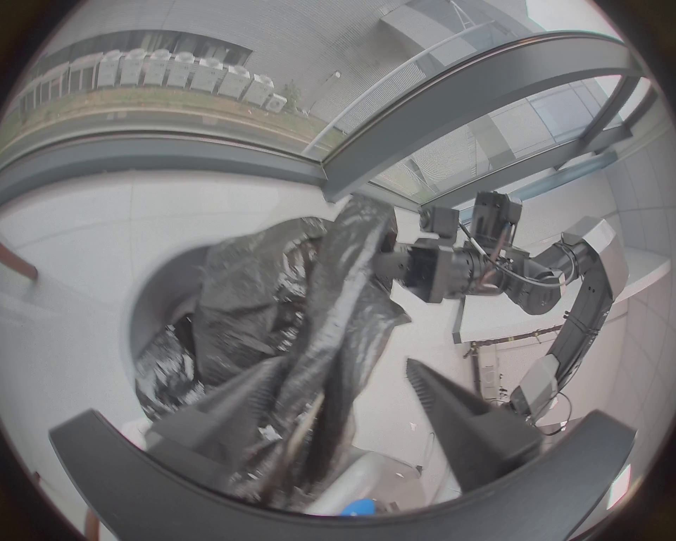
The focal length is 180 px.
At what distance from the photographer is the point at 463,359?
6.170ft

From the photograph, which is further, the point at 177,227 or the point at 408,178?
the point at 408,178

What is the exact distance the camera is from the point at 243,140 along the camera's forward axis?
0.45m

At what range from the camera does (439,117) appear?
15.56 inches

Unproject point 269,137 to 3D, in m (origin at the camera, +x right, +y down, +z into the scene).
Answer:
(-0.225, -0.434, 0.492)

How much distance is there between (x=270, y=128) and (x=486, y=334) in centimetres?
227.9

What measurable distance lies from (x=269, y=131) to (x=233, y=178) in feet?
0.63

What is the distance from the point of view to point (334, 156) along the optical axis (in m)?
0.66

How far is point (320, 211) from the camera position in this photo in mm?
701

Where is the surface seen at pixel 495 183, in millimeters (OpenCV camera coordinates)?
(1481, -818, 1280)

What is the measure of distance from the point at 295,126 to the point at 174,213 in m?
0.44

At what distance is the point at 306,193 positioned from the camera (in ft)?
2.19

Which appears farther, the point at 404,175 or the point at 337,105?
the point at 404,175

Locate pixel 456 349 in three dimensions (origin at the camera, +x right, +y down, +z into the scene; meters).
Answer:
(1.327, 0.883, 1.731)

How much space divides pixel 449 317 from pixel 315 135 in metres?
1.98

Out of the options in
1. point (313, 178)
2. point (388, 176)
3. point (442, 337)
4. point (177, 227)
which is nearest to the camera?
point (177, 227)

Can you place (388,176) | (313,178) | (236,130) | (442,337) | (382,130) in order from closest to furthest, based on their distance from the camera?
(236,130), (382,130), (313,178), (388,176), (442,337)

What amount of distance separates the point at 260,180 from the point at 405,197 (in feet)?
4.21

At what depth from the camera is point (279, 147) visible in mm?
553

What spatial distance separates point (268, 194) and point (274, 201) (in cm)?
2.8

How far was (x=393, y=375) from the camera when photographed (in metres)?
0.77

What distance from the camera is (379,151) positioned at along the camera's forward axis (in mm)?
546

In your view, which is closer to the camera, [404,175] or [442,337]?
[404,175]
